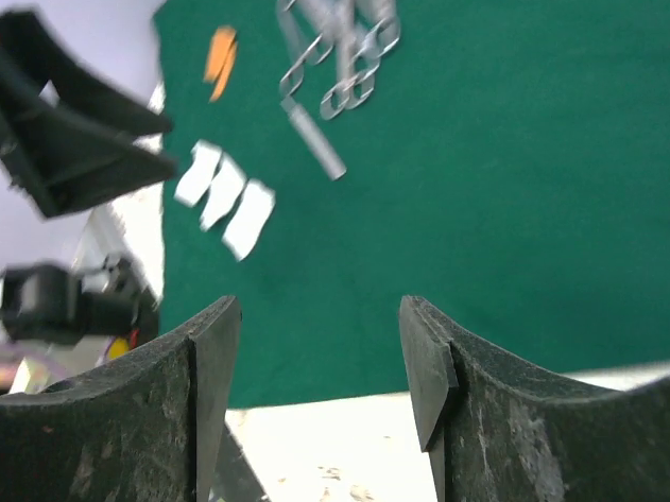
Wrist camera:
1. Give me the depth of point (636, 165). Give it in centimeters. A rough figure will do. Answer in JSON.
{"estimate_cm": 21}
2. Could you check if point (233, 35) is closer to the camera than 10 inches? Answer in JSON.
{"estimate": false}
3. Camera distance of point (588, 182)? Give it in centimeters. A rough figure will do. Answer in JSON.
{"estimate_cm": 23}
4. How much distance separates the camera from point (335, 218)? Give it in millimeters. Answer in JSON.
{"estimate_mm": 345}
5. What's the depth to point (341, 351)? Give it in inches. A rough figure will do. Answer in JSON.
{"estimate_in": 12}
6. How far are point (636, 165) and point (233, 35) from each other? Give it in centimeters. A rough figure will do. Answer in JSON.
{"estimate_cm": 46}
